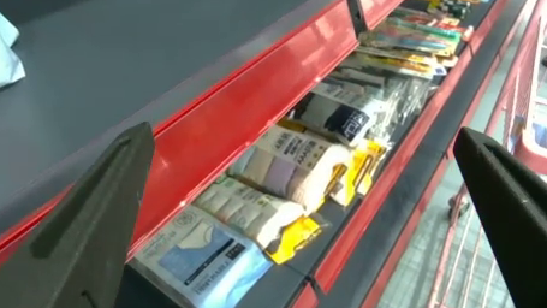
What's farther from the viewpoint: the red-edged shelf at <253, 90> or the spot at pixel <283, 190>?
The spot at pixel <283, 190>.

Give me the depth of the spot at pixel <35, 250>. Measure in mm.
84 millimetres.

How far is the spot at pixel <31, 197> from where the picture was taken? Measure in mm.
151 millimetres.

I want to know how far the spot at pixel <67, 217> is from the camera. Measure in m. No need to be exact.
0.09 metres.

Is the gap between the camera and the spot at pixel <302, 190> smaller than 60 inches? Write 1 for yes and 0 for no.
1

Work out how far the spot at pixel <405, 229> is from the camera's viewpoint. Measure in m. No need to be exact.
1.09 metres.

